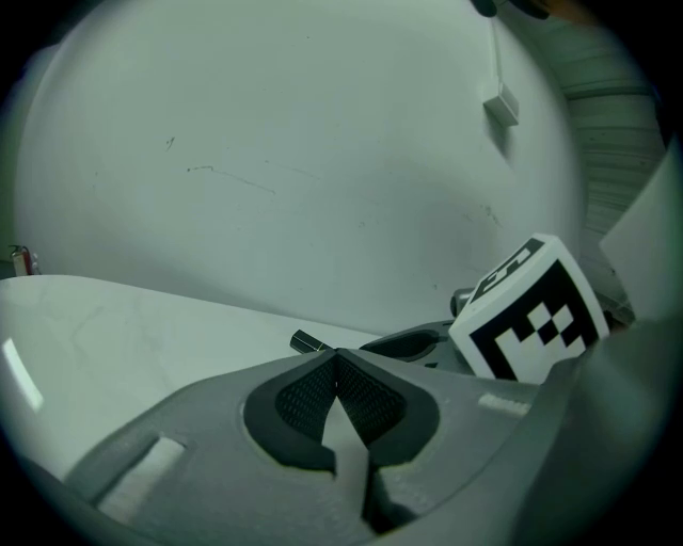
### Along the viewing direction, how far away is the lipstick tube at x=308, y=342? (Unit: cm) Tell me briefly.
The depth of the lipstick tube at x=308, y=342 is 18.8 cm.

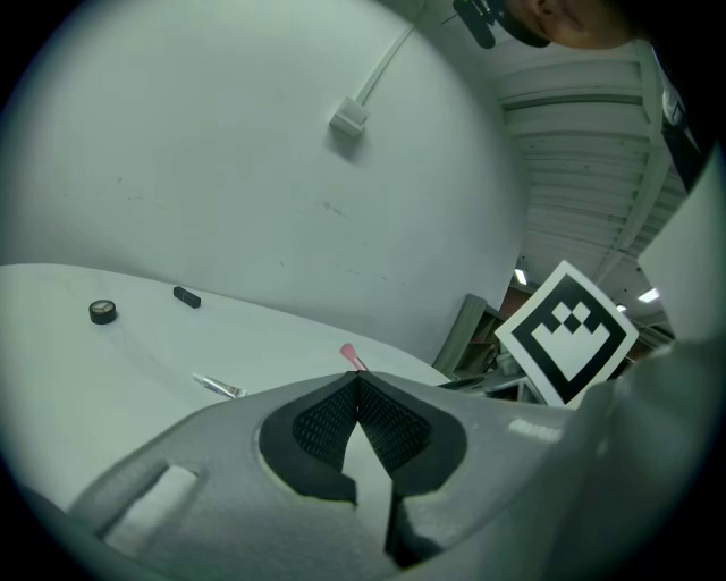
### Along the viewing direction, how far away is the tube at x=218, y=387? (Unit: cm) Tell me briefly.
The depth of the tube at x=218, y=387 is 16.3 cm.

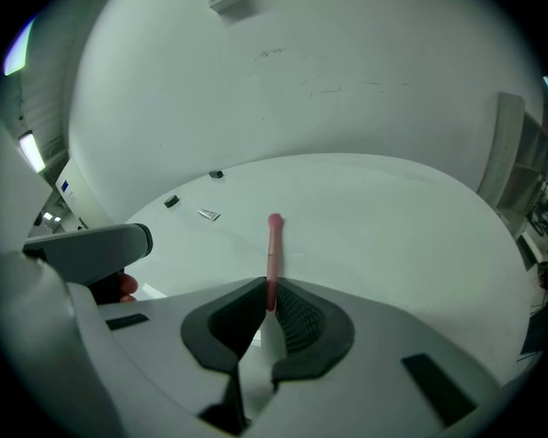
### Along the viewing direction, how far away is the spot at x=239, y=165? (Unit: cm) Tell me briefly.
The depth of the spot at x=239, y=165 is 47.4 cm.

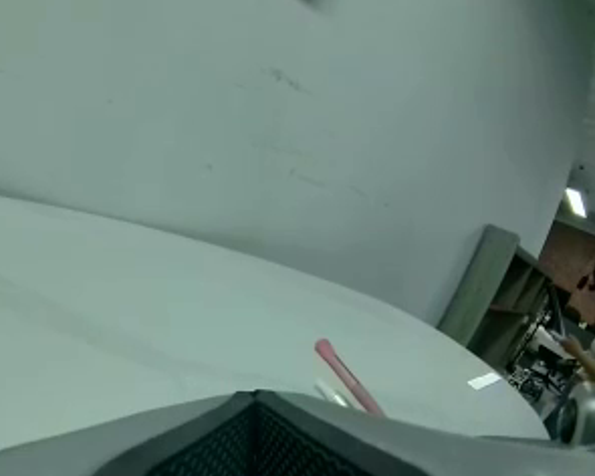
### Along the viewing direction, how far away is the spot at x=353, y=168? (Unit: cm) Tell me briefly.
The depth of the spot at x=353, y=168 is 66.0 cm.

